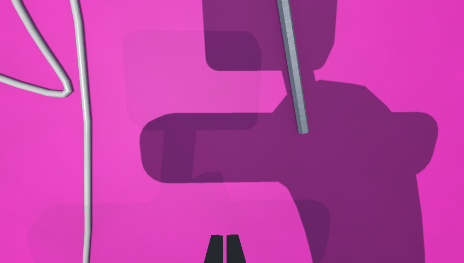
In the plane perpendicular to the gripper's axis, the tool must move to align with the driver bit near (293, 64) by 4 cm to the right and 6 cm up.
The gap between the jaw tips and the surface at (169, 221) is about 8 cm.
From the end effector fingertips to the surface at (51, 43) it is 13 cm.
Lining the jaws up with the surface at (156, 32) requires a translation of 3 cm to the left and 7 cm up.
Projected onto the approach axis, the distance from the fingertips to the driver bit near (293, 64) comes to 6 cm.
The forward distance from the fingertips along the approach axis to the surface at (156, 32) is 7 cm.
